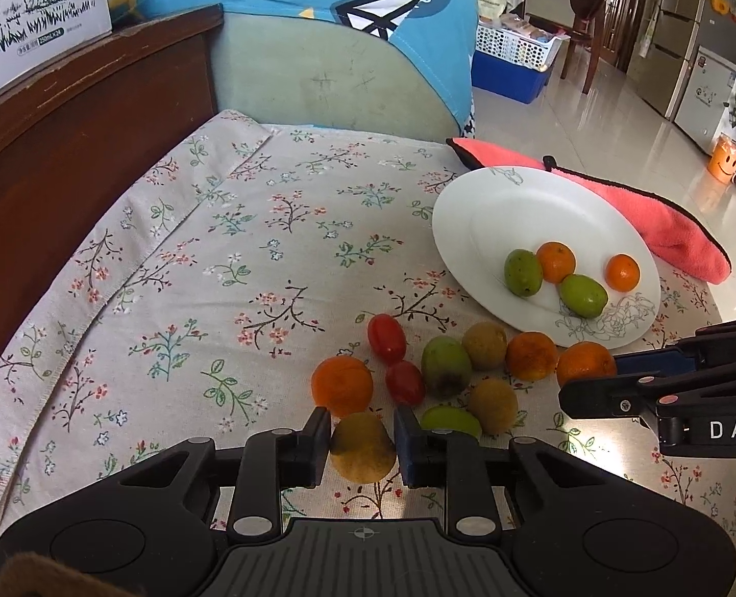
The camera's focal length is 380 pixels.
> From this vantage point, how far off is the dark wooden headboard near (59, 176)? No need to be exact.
205 millimeters.
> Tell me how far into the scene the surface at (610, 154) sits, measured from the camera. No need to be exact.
1257 millimeters.
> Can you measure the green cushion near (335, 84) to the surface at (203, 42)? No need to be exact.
169 millimeters.
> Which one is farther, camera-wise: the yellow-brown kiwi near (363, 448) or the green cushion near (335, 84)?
The green cushion.
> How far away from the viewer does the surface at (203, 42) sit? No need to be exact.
343 millimeters.
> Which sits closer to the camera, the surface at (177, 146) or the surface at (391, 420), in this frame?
The surface at (391, 420).
